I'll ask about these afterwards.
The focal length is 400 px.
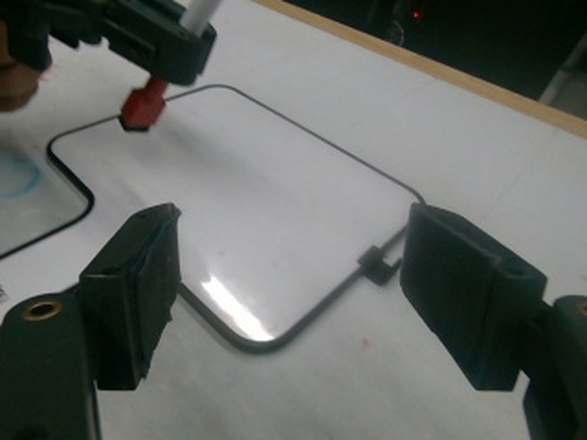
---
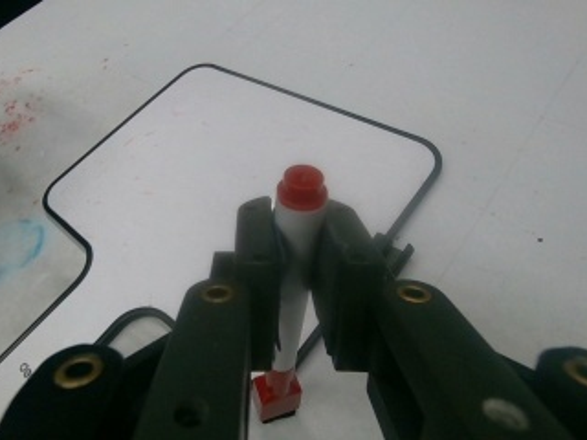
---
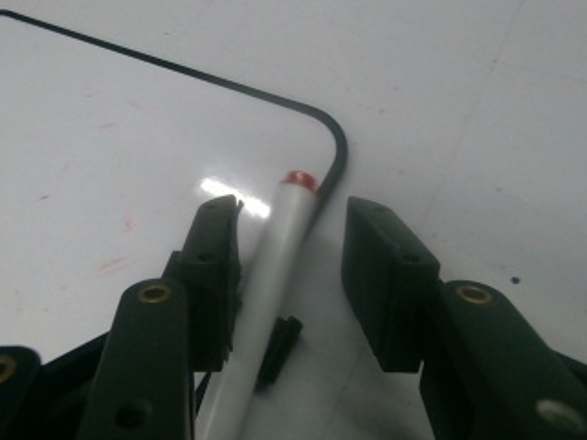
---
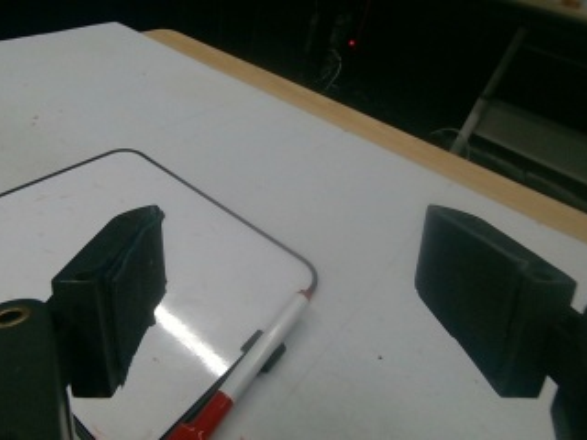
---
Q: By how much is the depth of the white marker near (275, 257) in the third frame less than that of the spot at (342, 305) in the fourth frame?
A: 15.7 cm.
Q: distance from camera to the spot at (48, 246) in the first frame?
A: 18.7 cm.
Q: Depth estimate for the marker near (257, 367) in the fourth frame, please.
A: 20.3 cm.
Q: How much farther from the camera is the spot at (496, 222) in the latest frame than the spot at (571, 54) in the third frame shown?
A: 21.7 cm.
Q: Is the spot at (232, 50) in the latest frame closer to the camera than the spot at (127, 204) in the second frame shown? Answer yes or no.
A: No.
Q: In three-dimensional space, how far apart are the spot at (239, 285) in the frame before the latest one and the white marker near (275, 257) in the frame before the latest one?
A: 1.1 cm.
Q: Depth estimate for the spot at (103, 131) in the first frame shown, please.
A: 26.3 cm.
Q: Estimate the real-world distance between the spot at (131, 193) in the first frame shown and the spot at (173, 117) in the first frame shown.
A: 8.8 cm.
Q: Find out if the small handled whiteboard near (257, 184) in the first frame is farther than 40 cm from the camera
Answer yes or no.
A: No.
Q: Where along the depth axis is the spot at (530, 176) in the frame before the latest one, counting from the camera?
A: 12.2 cm.
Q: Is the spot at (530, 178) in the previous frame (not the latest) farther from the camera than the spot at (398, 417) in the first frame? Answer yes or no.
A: No.
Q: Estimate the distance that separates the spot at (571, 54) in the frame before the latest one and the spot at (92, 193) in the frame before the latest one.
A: 16.8 cm.
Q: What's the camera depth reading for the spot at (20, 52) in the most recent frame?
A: 43.8 cm.
